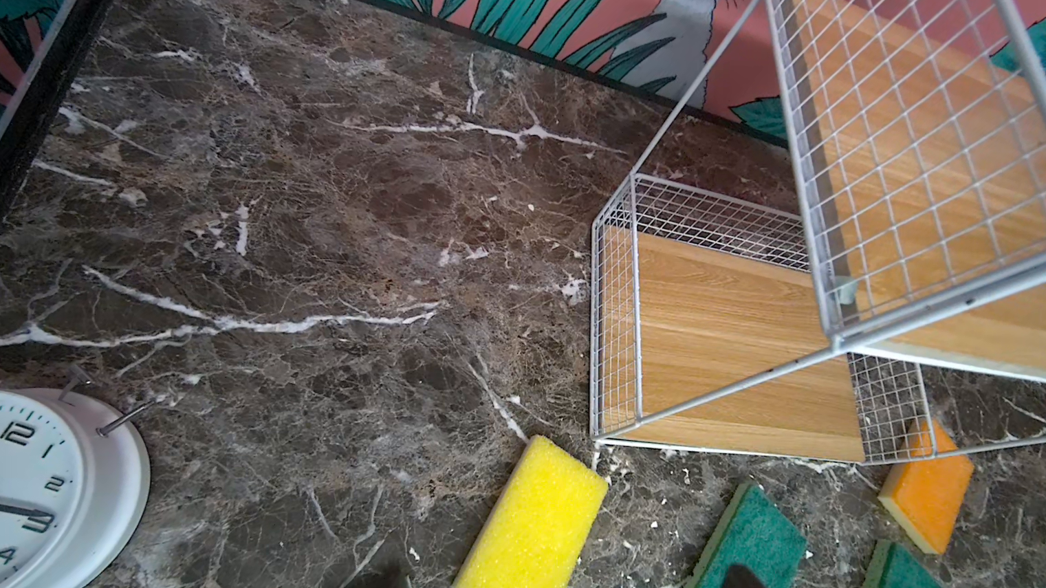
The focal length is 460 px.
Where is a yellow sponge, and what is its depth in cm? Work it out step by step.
Location: (512, 579)
Edge pixels: (490, 514), (577, 559)
Apparent span = sqrt((577 - 490)**2 + (559 - 514)**2) = 98 px
True span ~ 7.1 cm
Distance from the camera = focal length * true span / apparent span = 460 * 7.1 / 98 = 33.3 cm
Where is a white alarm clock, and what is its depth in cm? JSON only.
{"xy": [31, 462], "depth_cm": 24.0}
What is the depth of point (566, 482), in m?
0.35
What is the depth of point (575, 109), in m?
0.50
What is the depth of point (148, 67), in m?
0.36
